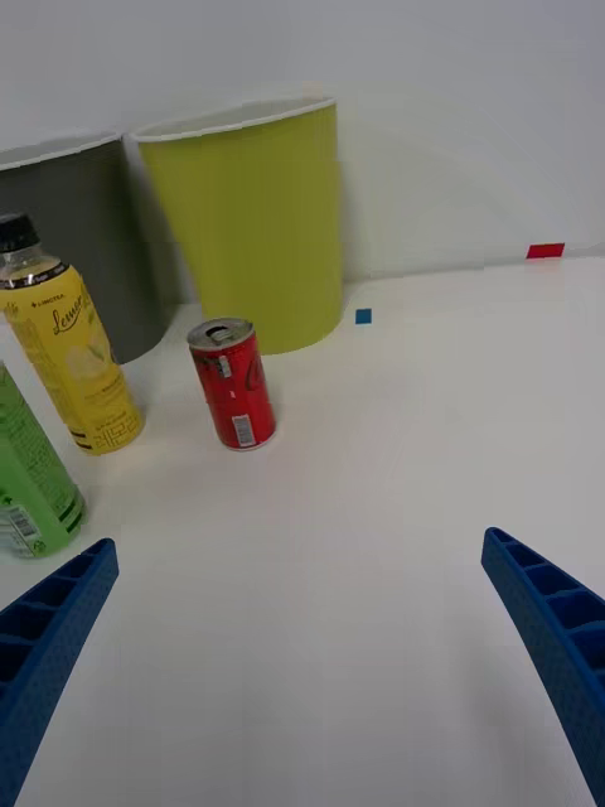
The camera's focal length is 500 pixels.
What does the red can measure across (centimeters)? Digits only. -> 5.0
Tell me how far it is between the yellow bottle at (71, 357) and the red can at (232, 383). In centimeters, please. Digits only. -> 13.3
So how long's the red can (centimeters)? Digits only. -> 11.1
